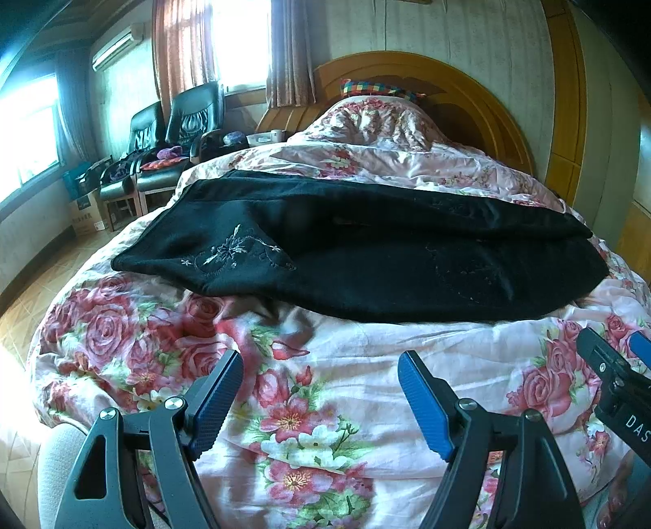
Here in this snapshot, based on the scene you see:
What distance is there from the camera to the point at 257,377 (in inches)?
7.73

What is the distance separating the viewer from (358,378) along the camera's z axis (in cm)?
19.0

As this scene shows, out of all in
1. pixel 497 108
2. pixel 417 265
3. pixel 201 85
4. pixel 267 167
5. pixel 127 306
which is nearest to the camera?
pixel 127 306

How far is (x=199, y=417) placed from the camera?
0.065 m

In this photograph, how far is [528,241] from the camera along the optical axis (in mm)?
330

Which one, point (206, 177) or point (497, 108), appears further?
point (497, 108)

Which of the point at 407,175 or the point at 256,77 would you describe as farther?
the point at 256,77

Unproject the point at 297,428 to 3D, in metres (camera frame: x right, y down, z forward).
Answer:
(-0.017, 0.111, 0.170)

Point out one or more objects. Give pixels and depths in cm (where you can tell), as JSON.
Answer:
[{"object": "floral quilt", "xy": [326, 387], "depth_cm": 18.8}, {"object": "cardboard box", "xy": [88, 212]}, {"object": "checkered pillow", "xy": [379, 88], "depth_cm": 121.2}, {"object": "wooden headboard", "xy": [480, 102], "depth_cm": 116.4}]

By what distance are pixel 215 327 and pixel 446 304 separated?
243mm

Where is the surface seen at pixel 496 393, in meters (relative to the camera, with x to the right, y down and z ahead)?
(0.147, 0.091, 0.155)

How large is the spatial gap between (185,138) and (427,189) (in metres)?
2.068

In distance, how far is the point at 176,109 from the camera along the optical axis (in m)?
1.508

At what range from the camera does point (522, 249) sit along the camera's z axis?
319 millimetres

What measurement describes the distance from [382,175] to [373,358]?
57.4 cm

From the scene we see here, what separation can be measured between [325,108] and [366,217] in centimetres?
160.3

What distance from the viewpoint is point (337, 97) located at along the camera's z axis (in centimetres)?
140.7

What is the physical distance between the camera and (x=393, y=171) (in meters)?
0.628
